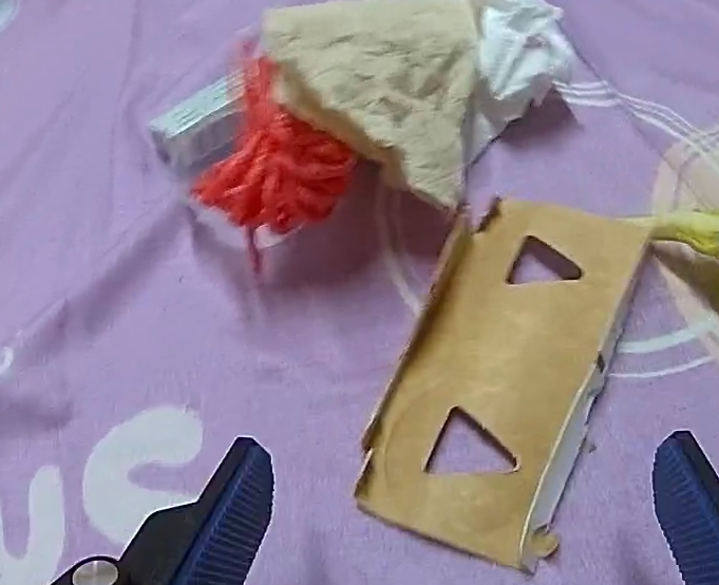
Quick check: how far is the flattened cardboard box at column 506, row 384 from the spot at column 618, row 356?
Options: 2.2 cm | 1.3 cm | 3.7 cm
3.7 cm
Say the depth of the flattened cardboard box at column 506, row 384.
Options: 32.1 cm | 17.7 cm
17.7 cm
Which lies at a shorter distance from the camera: the beige paper towel at column 390, row 89 or the white crumpled wrapper at column 506, row 46?
Options: the white crumpled wrapper | the beige paper towel
the beige paper towel
What's the distance to the small pale carton at column 194, row 120 from the camera position?
Options: 48.0 cm | 24.4 cm
24.4 cm
How far is the white crumpled wrapper at column 506, row 46 located from the beige paper towel at column 390, row 89?
Options: 14.4 cm | 6.8 cm
6.8 cm
